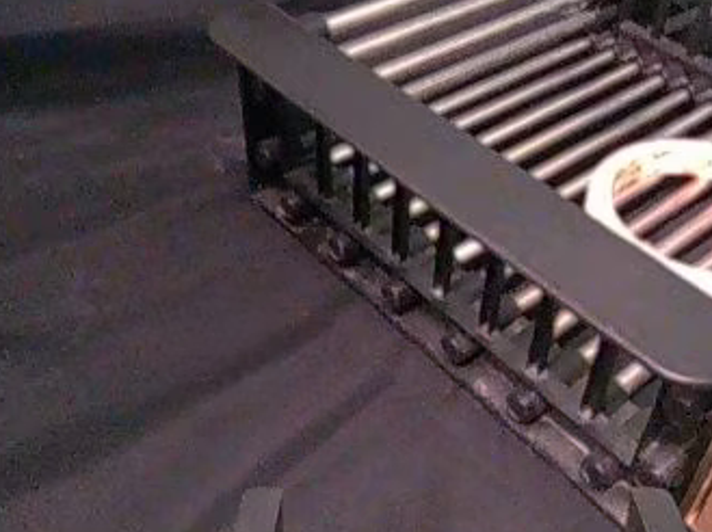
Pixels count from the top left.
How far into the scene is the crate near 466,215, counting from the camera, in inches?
8.9 inches
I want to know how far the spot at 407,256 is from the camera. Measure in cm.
31.1 centimeters
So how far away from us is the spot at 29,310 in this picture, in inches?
12.7 inches
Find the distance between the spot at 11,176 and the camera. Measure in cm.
38.6 centimeters
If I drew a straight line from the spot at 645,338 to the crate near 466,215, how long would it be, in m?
0.059 meters
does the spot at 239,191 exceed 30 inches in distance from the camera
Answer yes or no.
no
